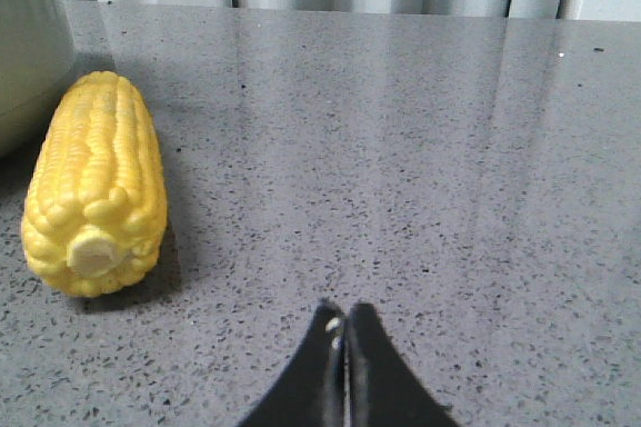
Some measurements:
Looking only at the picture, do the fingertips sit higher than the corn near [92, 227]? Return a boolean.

False

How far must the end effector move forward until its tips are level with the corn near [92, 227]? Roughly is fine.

Roughly 7 cm

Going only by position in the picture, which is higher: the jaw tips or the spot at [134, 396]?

The jaw tips

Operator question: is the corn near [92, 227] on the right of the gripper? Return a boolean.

False

